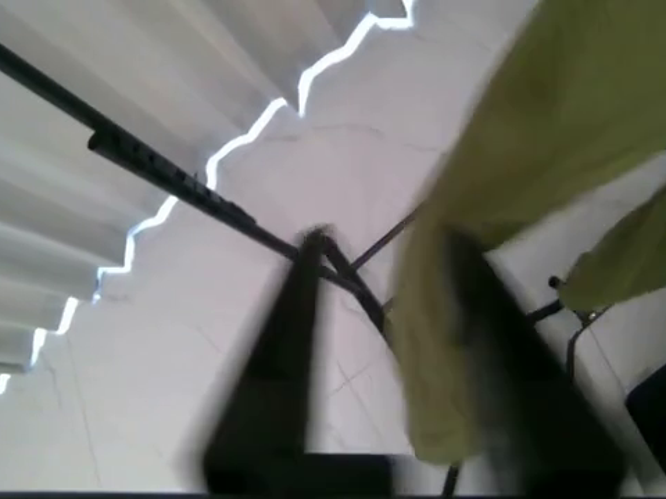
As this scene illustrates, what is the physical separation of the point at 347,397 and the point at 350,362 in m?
0.079

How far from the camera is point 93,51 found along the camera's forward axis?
1073mm

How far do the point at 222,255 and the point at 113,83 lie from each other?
535 mm

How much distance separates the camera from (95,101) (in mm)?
1154

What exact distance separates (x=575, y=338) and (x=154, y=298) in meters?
1.166

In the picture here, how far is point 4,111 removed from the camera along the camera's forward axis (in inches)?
41.36

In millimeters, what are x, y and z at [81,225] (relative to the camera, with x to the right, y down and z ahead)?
(-771, -74, 1398)

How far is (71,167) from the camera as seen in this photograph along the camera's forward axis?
1.247 m

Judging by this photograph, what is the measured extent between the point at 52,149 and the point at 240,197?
50.5 centimetres

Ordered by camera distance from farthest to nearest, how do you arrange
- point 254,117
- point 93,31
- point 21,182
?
1. point 254,117
2. point 21,182
3. point 93,31

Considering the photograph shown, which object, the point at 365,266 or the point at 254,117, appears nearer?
the point at 365,266

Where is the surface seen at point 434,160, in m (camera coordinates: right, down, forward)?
(0.263, -0.229, 1.155)

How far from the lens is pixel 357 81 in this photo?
4.433ft

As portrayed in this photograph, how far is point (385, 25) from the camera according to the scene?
1.372 metres

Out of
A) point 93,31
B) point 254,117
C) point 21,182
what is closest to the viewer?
point 93,31

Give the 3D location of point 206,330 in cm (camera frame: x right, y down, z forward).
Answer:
(-35.8, 23.1, 128.8)

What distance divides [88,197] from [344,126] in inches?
31.29

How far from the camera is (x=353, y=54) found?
4.568ft

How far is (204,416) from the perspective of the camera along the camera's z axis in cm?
118.5

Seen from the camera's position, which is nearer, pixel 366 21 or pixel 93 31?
pixel 93 31

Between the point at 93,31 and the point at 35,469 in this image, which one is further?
the point at 35,469

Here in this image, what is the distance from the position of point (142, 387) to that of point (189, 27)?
998 mm

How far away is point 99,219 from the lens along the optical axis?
1447 mm
